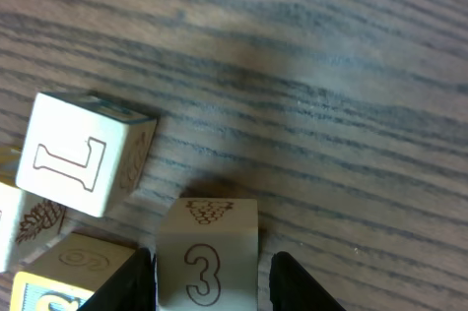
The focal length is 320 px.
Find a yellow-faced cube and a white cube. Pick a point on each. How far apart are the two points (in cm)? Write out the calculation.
Yellow-faced cube: pixel (60, 279), depth ≈ 10.1 cm
White cube: pixel (207, 239), depth ≈ 9.1 cm
Gap in the image plane ≈ 5.0 cm
Depth gap = 10.1 - 9.1 = 1.0 cm
Straight-line distance = √(gap in the image plane² + depth gap²) = √(5.0² + 1.0²) = 5.1 cm
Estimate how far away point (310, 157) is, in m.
0.117
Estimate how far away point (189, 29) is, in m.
0.114
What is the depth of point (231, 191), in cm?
12.1
